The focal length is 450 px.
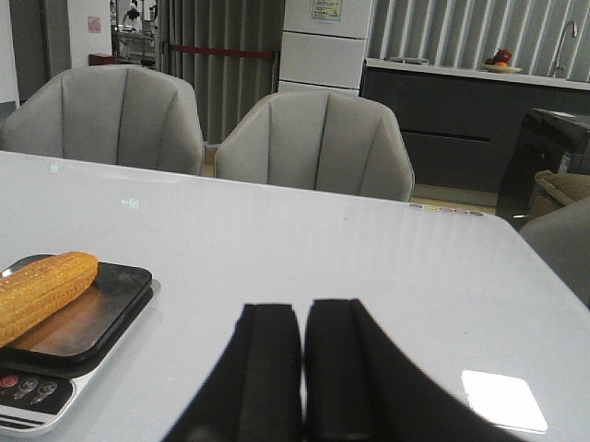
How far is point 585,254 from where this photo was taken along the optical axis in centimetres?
72.8

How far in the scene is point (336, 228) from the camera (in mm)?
724

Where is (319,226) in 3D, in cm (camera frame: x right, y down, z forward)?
(4.3, 2.7, 72.5)

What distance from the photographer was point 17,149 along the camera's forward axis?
1.102 metres

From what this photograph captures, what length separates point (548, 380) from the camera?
1.400 ft

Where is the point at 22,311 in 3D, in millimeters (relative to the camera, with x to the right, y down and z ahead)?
(-201, 76, 342)

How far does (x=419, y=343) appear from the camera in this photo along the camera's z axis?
1.509 ft

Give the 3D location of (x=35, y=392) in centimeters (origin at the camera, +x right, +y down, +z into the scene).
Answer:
(-17.9, 12.7, 31.9)

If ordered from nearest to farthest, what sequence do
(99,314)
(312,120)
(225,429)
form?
(225,429) → (99,314) → (312,120)

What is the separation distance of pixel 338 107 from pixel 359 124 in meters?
0.077

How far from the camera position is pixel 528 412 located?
384 millimetres

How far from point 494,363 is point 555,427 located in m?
0.079

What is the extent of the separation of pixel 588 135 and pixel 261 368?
73.11 inches

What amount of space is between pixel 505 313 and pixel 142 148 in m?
0.959

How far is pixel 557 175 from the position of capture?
1594 mm

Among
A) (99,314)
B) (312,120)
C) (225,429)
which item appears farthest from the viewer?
(312,120)

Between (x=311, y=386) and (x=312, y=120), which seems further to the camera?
(x=312, y=120)

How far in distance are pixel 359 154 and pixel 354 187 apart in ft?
0.275

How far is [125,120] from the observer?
1.206 meters

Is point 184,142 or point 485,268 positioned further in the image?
point 184,142

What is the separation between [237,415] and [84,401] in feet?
1.062

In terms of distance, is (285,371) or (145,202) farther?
(145,202)

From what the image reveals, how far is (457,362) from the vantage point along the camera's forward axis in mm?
439
